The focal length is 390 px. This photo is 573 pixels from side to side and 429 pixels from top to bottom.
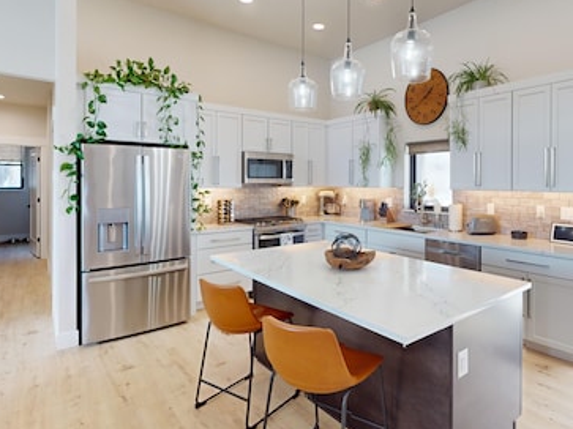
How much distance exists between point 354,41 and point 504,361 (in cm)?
480

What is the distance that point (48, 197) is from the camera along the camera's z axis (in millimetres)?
7594

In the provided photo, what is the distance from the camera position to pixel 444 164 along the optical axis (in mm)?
4524

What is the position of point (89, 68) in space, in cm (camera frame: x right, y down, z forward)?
(-209, -160, 463)

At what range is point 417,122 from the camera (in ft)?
15.4

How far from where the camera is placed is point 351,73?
2.54 meters

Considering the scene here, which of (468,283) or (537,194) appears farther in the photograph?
(537,194)

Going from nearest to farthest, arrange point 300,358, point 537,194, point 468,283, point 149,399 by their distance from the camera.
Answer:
1. point 300,358
2. point 468,283
3. point 149,399
4. point 537,194

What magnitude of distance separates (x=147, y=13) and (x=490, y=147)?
4.20 metres

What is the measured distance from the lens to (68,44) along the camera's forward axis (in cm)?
378

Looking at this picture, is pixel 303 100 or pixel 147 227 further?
pixel 147 227

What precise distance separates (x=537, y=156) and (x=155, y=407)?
11.8ft

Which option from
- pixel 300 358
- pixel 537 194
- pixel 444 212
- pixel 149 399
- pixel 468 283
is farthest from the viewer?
pixel 444 212

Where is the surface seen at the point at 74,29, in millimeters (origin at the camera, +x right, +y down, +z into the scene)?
(-1832, -1658, 3811)

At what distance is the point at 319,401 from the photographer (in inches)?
98.4

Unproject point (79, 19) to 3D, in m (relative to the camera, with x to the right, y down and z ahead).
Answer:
(-2.15, -2.09, 4.57)

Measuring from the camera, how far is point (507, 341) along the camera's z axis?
1935mm

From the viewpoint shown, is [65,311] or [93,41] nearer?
[65,311]

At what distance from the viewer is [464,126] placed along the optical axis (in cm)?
379

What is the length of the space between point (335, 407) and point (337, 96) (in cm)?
205

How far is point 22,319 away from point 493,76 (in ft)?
18.7

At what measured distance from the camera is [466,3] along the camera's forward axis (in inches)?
161

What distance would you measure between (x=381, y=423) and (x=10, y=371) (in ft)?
9.69
